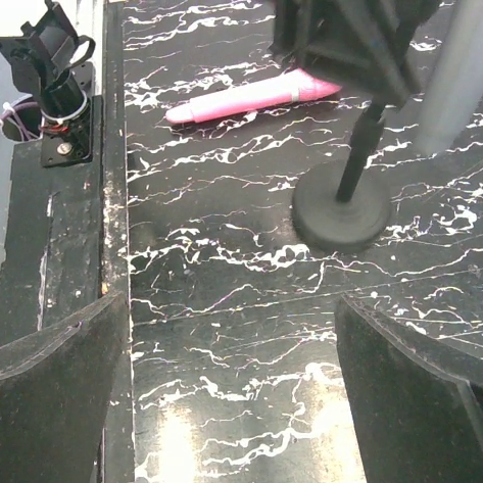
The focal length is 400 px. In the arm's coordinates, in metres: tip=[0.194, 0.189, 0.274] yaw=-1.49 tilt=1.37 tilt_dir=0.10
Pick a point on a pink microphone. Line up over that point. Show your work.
Pink microphone: at (253, 99)
Going straight down, the gripper lands at: (254, 404)
Error right in the picture: about 0.010 m
Error up in the picture: about 0.369 m
Picture right, in the arm's axes = (cos(yaw), sin(yaw)) = (cos(-1.49), sin(-1.49)) = (0.081, -0.997)
Picture up, in the arm's axes = (-sin(yaw), cos(yaw)) = (0.997, 0.081)
Move = error right * picture right + error up * picture up = 0.010 * (0.081, -0.997) + 0.369 * (0.997, 0.081) = (0.369, 0.020) m
Goal = tip + move = (0.194, 0.189) + (0.369, 0.020) = (0.563, 0.209) m
Length of the move = sqrt(0.369^2 + 0.020^2) = 0.370 m
Already lined up (within 0.02 m)? 0.370 >= 0.02, so no
